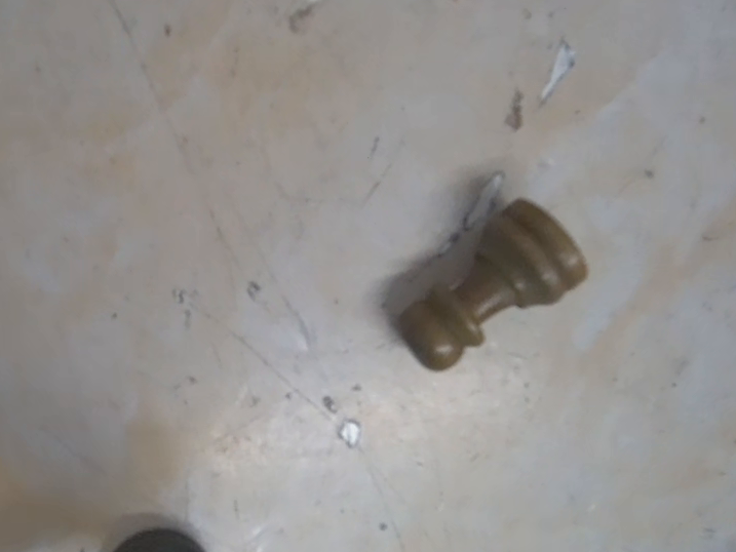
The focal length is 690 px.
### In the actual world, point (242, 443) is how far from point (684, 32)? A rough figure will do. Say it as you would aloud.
nine centimetres

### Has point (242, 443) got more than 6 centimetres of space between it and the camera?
yes

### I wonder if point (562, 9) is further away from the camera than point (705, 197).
no

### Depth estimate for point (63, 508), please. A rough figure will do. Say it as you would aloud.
ten centimetres

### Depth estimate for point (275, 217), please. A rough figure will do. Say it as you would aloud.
eleven centimetres

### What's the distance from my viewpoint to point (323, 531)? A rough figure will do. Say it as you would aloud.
thirteen centimetres

